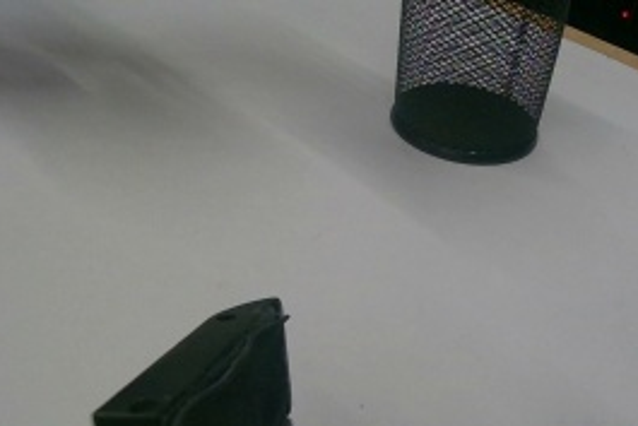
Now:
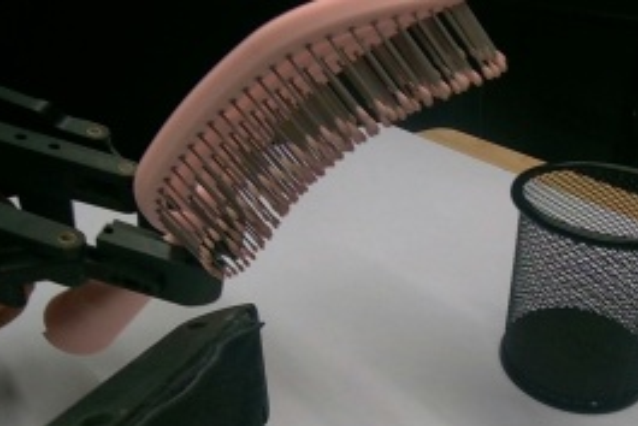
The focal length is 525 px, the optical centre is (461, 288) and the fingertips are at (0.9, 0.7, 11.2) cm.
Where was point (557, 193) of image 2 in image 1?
out of view
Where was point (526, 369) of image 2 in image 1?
[416, 124]
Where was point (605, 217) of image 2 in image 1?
out of view
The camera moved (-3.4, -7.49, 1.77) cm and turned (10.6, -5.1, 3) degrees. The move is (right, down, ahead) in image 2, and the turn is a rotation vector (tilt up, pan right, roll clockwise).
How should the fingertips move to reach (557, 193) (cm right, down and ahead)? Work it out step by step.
In image 1: out of view, so can't triangulate
Depth by eye ~ 27.3 cm
Right of the camera = (x - centre x) * depth / focal length = (557 - 461) * 27.3 / 525 = 5.0 cm
Down from the camera = (y - centre y) * depth / focal length = (193 - 288) * 27.3 / 525 = -4.9 cm
From the fingertips = (right, down, depth) - fingertips = (5.0, -4.9, 27.3) - (0.9, 0.7, 11.2) = (4.1, -5.6, 16.1) cm
Between the fingers? no
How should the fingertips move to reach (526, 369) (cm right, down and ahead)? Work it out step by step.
In image 1: (416, 124)
Lens distortion: small
Corrected for the turn = (416, 124) rotated by (-10.6, 5.1, -3) degrees = (458, 228)
Disparity in y = 228 - 369 = -141 px
Pixels from centre = 228 - 288 = -60 px
Depth = (focal length * move down - pixels from centre * move ahead) / disparity = (525 * (-7.49) - (-60) * 1.77) / (-141) = (-3932.25 - (-106.2)) / (-141) = -3826.05 / (-141) = 27.1 cm
Right of the camera = (x - centre x) * depth / focal length = (526 - 461) * 27.1 / 525 = 3.4 cm
Down from the camera = (y - centre y) * depth / focal length = (369 - 288) * 27.1 / 525 = 4.2 cm
From the fingertips = (right, down, depth) - fingertips = (3.4, 4.2, 27.1) - (0.9, 0.7, 11.2) = (2.5, 3.5, 15.9) cm
Between the fingers? no
